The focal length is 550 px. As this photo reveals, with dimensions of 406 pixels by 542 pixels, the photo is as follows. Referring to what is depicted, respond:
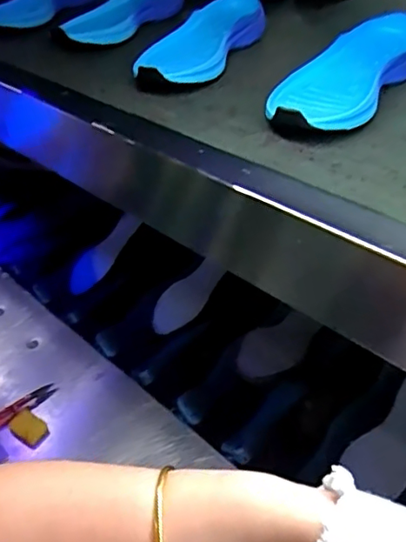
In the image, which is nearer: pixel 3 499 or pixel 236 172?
pixel 3 499

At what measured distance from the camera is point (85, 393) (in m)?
0.826

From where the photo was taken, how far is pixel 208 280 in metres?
0.969

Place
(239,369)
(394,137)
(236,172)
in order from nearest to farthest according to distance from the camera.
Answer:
(236,172), (394,137), (239,369)

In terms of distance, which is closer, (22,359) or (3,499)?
(3,499)

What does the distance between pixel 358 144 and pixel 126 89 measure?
0.269 m

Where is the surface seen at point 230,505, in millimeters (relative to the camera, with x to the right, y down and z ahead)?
(13, 121, 301)

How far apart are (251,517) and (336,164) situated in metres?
0.296

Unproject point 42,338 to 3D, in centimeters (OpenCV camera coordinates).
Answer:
(-26.5, 11.0, 89.9)

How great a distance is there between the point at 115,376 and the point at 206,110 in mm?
444

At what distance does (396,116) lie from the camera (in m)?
0.538

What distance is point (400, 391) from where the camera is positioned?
782 mm

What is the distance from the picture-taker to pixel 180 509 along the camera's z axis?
0.307 m

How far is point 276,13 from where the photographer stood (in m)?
0.817

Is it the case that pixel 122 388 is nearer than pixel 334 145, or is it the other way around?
pixel 334 145

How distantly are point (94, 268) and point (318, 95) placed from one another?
2.031ft

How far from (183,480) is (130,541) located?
0.041 meters

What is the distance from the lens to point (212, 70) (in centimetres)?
61.4

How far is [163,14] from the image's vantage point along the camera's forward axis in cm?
81.6

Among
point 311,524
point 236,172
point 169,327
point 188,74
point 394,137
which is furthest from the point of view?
point 169,327

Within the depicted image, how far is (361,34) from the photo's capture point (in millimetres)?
610

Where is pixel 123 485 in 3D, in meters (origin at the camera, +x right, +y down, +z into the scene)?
(-0.045, 0.118, 0.315)

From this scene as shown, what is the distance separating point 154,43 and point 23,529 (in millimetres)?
556
